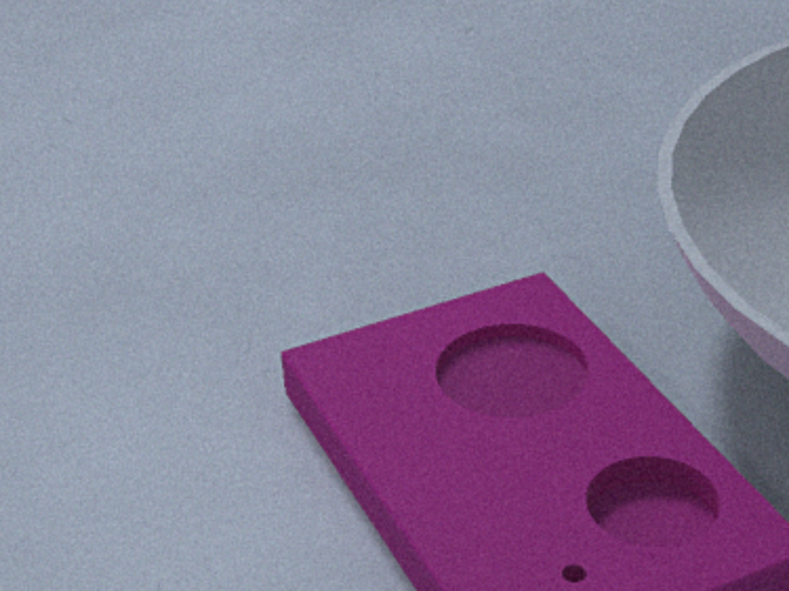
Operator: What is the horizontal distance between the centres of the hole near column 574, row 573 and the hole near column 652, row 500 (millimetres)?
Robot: 25
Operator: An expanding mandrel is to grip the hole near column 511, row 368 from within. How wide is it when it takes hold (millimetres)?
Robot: 33
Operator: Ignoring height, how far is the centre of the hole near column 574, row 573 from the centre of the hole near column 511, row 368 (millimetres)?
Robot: 62
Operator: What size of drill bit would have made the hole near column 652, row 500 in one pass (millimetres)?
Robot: 26
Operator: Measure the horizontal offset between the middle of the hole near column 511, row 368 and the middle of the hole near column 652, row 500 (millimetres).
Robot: 49
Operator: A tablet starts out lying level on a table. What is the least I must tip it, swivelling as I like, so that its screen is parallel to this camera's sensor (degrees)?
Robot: 55
